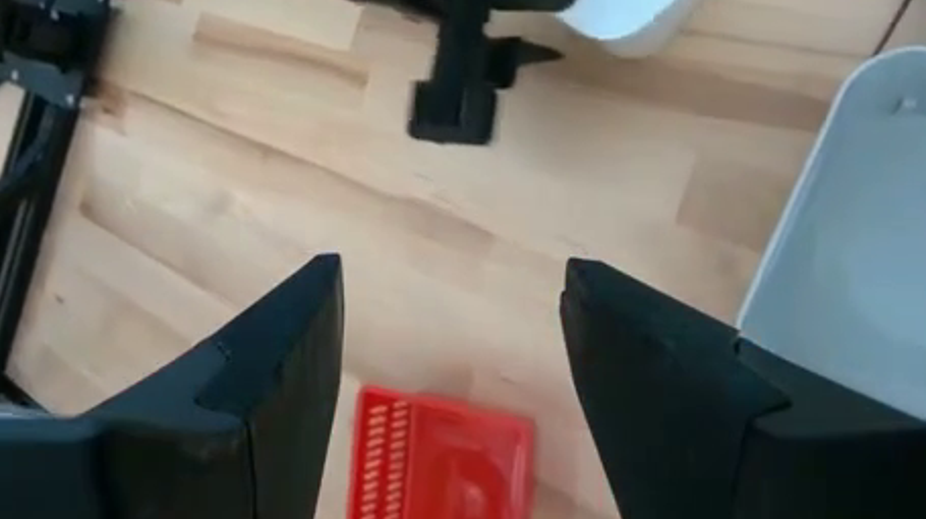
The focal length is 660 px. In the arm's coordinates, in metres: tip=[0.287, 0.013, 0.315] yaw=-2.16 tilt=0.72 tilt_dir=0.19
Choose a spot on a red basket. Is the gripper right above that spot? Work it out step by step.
Red basket: at (440, 452)
Going straight down, the gripper lands at: (710, 257)
Gap right in the image ≈ -0.174 m
Gap up in the image ≈ -0.133 m
Image right, in the arm's axes = (cos(yaw), sin(yaw)) = (cos(-2.16), sin(-2.16)) = (-0.556, -0.831)
Image up, in the arm's axes = (-sin(yaw), cos(yaw)) = (0.831, -0.556)
Move = gap right × image right + gap up × image up = -0.174 × (-0.556, -0.831) + (-0.133) × (0.831, -0.556) = (-0.014, 0.219) m
Goal = tip + move = (0.287, 0.013) + (-0.014, 0.219) = (0.273, 0.232) m
Length of the move = √((-0.014)² + 0.219²) = 0.219 m
Lined up (within 0.02 m)? 0.219 ≥ 0.02, so no
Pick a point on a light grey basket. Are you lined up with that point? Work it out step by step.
Light grey basket: at (902, 290)
Going straight down, the gripper lands at: (710, 257)
Gap right in the image ≈ 0.090 m
Gap up in the image ≈ -0.016 m
Image right, in the arm's axes = (cos(yaw), sin(yaw)) = (cos(-2.16), sin(-2.16)) = (-0.556, -0.831)
Image up, in the arm's axes = (-sin(yaw), cos(yaw)) = (0.831, -0.556)
Move = gap right × image right + gap up × image up = 0.090 × (-0.556, -0.831) + (-0.016) × (0.831, -0.556) = (-0.063, -0.066) m
Goal = tip + move = (0.287, 0.013) + (-0.063, -0.066) = (0.224, -0.053) m
Length of the move = √((-0.063)² + (-0.066)²) = 0.091 m
Lined up (within 0.02 m)? 0.091 ≥ 0.02, so no
